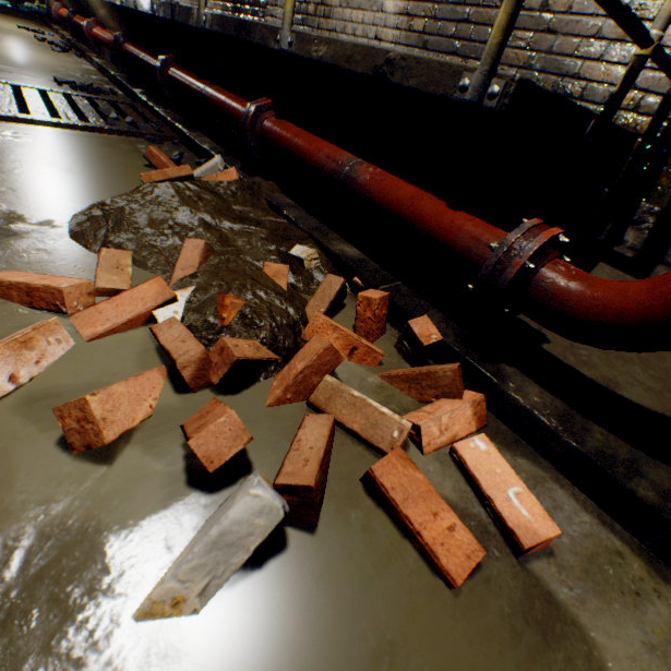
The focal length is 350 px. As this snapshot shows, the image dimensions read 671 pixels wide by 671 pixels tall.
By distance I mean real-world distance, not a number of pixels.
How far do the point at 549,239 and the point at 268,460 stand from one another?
1110 mm

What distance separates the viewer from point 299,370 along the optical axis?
1.12 meters

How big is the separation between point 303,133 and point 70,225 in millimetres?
1331

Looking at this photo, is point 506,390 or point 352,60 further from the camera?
point 352,60

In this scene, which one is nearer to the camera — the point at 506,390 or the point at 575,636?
the point at 575,636

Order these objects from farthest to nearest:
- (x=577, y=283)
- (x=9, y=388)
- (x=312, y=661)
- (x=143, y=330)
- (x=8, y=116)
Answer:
(x=8, y=116)
(x=143, y=330)
(x=577, y=283)
(x=9, y=388)
(x=312, y=661)

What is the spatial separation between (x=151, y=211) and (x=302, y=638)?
176 centimetres

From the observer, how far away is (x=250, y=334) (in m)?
1.22

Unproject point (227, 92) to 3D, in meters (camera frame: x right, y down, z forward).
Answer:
(-0.85, -1.92, 2.77)

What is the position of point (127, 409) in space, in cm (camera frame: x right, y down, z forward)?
(-53, 19, 89)

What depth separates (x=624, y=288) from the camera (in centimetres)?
102

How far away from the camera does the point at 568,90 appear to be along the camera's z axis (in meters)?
2.11

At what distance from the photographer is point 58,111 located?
3067mm

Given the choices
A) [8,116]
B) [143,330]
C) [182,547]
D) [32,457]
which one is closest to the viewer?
[182,547]

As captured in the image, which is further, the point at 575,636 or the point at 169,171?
the point at 169,171

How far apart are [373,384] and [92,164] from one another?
246 centimetres

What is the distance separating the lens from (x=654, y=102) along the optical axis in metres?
1.83

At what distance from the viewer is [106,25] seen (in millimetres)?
5677

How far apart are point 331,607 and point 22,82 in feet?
18.1

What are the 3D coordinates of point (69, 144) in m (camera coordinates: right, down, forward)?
(-1.93, -1.38, 2.55)

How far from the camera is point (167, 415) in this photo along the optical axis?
3.23ft

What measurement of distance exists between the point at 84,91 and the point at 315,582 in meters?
5.49

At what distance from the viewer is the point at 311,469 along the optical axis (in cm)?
83
